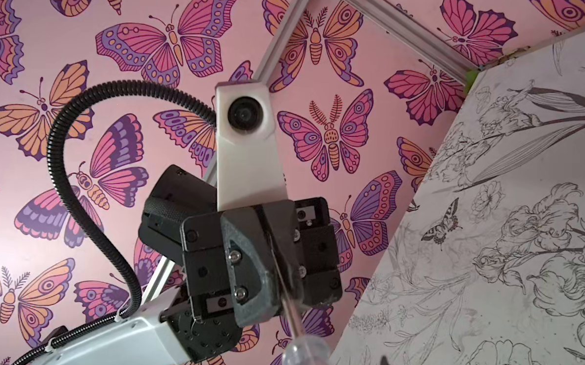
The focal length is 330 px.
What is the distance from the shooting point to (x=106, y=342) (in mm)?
319

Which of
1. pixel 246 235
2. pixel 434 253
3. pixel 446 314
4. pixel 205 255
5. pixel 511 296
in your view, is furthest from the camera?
pixel 434 253

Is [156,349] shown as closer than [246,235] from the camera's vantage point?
No

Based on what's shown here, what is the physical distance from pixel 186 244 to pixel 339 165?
1.841ft

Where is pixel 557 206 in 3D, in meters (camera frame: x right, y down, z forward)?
(0.298, 0.026, 0.376)

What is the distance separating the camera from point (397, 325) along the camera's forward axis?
53.0 centimetres

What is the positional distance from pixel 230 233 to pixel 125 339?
0.700 feet

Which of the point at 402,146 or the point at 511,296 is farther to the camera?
the point at 402,146

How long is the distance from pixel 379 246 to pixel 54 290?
0.70 m

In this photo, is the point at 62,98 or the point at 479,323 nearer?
the point at 479,323

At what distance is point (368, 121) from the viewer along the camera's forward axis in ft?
2.43

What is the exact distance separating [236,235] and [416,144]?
0.66 m

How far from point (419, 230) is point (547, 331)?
291 millimetres

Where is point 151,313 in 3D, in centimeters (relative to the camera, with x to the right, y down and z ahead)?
(-13.8, 12.0, 31.8)

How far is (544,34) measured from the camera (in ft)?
1.84

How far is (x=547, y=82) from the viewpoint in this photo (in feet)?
1.61

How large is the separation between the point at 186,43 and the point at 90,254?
457 mm

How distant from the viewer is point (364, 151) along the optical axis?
74.2 centimetres

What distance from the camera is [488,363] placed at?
0.36 metres

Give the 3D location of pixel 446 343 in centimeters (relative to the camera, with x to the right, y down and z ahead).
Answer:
(19.8, 19.4, 42.1)

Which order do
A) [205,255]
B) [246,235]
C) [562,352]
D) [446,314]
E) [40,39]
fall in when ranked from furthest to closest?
[40,39]
[446,314]
[562,352]
[205,255]
[246,235]

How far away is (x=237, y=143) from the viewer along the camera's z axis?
0.21m

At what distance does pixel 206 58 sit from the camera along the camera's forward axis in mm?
696
